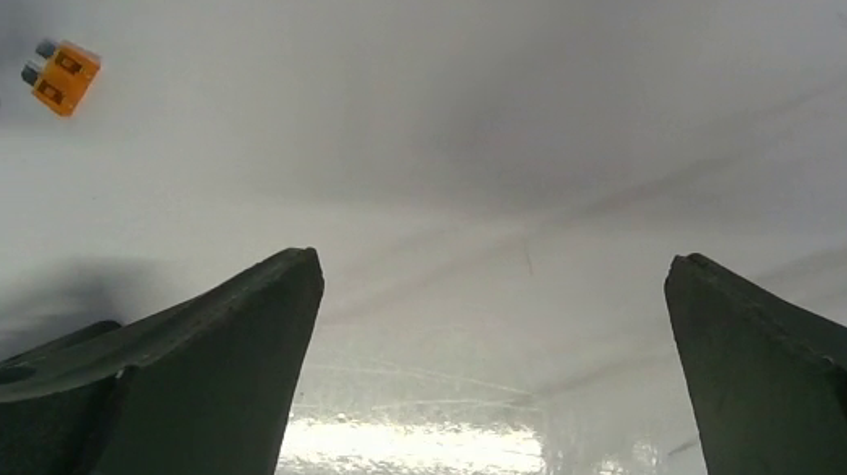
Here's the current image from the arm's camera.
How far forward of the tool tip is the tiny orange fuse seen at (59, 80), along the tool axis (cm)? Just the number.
6.4

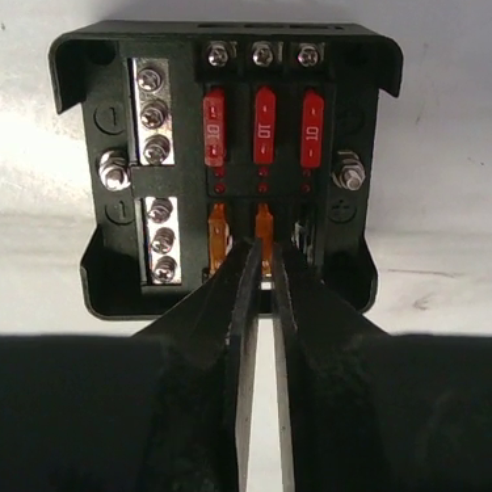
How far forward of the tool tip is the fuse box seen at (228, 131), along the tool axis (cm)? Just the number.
2.0

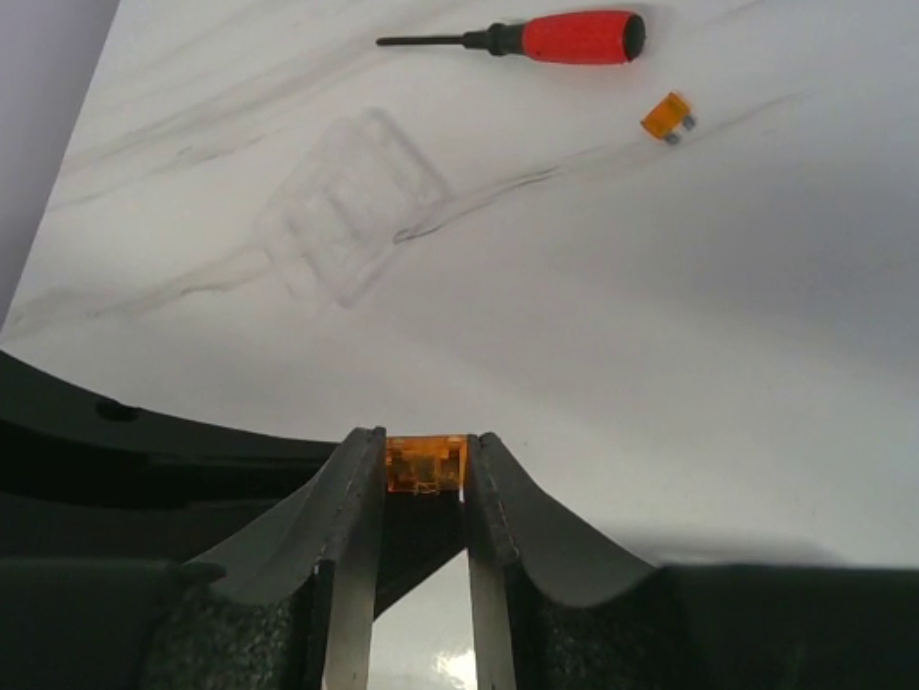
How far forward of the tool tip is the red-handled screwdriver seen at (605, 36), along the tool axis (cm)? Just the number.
22.5

